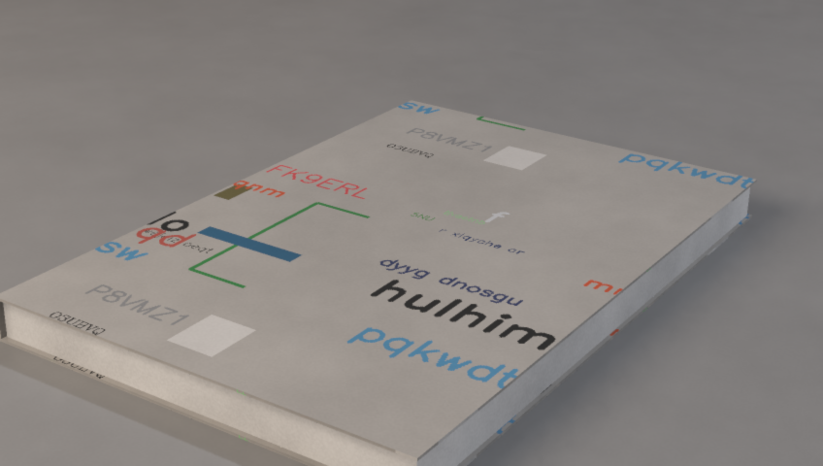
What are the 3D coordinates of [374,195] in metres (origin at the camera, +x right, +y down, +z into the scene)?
(-0.014, -0.014, 0.524)

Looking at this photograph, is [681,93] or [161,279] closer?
[161,279]

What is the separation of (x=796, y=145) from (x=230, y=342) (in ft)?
1.027

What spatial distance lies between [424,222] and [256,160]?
0.123 m

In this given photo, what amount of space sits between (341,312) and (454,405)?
2.54 inches

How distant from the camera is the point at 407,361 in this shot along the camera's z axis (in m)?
0.410

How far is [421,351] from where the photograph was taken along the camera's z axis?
415 millimetres

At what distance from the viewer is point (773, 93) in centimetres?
69.0

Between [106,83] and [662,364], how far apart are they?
35.7 centimetres

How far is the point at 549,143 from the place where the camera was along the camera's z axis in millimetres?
577

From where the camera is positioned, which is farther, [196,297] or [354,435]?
[196,297]

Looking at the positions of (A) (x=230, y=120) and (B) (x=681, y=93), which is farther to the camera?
(B) (x=681, y=93)

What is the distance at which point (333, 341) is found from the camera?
16.56 inches

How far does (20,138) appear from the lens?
2.036 feet

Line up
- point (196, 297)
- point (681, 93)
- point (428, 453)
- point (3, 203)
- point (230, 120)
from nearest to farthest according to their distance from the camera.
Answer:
point (428, 453) → point (196, 297) → point (3, 203) → point (230, 120) → point (681, 93)

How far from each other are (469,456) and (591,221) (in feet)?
0.457

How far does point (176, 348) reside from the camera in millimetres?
416

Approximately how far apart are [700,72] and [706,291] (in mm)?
256

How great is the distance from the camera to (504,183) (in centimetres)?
53.7

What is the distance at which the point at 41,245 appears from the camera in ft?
1.701

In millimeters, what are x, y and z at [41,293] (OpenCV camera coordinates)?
(-118, 19, 447)

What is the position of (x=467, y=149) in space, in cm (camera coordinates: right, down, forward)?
(2.3, -3.4, 57.0)

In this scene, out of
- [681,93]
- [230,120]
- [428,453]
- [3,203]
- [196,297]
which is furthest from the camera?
[681,93]
